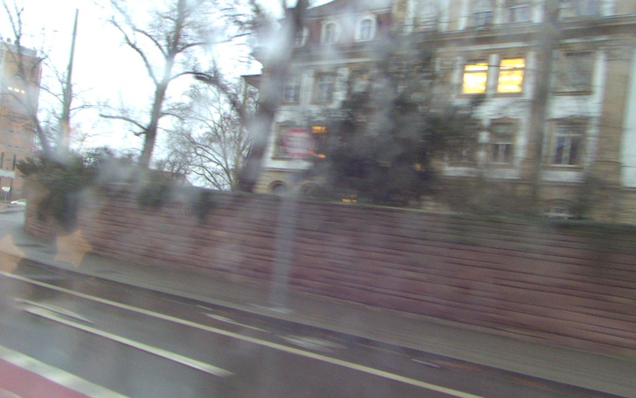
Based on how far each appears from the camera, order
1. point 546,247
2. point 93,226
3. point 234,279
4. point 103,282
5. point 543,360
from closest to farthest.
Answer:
point 543,360, point 546,247, point 103,282, point 234,279, point 93,226

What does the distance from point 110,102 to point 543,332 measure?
27.5 meters

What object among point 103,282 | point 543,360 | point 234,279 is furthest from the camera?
point 234,279

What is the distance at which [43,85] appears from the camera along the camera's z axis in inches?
1056

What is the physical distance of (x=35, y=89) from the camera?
88.6ft

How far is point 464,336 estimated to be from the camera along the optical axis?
956 centimetres

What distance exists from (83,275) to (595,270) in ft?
37.3

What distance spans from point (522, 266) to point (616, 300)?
5.64 ft

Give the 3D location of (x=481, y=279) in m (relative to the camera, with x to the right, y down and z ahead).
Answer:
(3.45, 1.65, 10.37)

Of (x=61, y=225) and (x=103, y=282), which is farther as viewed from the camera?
(x=61, y=225)

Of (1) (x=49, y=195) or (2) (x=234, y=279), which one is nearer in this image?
(2) (x=234, y=279)

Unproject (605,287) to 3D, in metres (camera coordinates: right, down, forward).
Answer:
(5.43, 1.62, 9.32)

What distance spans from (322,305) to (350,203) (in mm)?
2521

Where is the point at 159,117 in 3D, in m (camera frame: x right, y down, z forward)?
(-10.01, -4.91, 31.20)

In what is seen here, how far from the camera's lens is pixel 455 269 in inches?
418

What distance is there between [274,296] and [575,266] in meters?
6.47

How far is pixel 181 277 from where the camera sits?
13.3m

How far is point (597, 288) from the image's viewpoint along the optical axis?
934cm

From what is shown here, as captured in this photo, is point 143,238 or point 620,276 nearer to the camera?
point 620,276

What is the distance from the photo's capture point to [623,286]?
9.23m

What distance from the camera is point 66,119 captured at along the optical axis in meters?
27.5

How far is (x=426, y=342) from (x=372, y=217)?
3794mm

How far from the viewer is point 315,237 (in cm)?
1227
